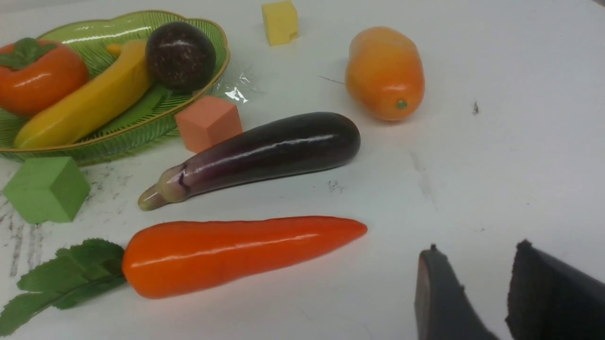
in the frame, does the carrot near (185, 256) sit left or right of the orange persimmon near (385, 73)?
left
vertically in the picture, does the carrot go down or up to reach the orange persimmon?
up
Based on the image, is the orange persimmon more than 0.04 meters across?
yes
Compared to the carrot, is the yellow banana down or up on screen?
up
To get to the yellow banana, must the orange persimmon move right or left in the picture?
left
